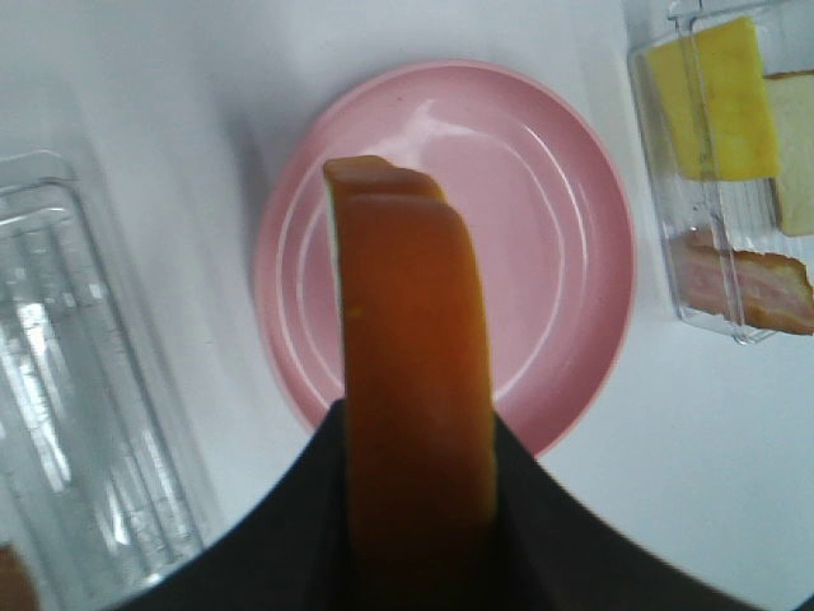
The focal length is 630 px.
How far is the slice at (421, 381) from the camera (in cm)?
8.0
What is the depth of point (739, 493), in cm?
44.3
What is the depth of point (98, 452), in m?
0.273
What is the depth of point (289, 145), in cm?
30.2
